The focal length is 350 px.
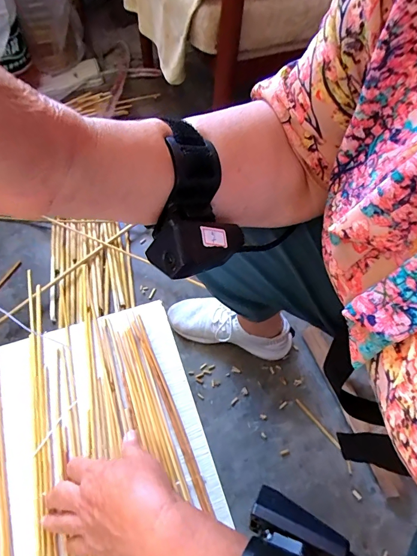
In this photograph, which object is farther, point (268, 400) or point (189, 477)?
point (268, 400)

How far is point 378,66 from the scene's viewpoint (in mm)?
208

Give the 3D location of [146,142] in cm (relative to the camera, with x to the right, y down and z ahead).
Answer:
(-3.6, -7.7, 20.4)

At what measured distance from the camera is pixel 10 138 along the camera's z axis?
0.138m

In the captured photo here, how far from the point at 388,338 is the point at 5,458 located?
15.65 inches

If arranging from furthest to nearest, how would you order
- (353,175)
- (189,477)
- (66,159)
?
1. (189,477)
2. (353,175)
3. (66,159)

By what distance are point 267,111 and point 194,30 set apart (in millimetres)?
576

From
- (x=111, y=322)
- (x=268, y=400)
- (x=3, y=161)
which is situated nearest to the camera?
(x=3, y=161)

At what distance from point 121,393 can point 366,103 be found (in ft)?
1.179

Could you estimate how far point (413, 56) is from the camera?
0.647 ft

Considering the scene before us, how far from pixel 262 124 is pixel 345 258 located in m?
0.117

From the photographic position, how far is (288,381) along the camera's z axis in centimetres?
74.0

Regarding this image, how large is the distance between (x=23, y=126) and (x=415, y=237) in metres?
0.202

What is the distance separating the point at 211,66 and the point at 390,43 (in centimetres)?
113.2

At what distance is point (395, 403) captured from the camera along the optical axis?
0.210 meters

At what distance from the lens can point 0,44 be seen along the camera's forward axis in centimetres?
101.7

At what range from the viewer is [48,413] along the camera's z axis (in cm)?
39.3

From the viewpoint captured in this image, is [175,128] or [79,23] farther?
[79,23]

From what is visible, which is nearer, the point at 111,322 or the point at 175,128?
the point at 175,128

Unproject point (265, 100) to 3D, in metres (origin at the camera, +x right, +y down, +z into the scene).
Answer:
(0.043, -0.138, 0.284)

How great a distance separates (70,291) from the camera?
792 millimetres

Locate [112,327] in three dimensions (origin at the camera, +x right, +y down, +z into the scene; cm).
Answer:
(-12.2, 6.3, 43.9)

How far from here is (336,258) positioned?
0.812 feet
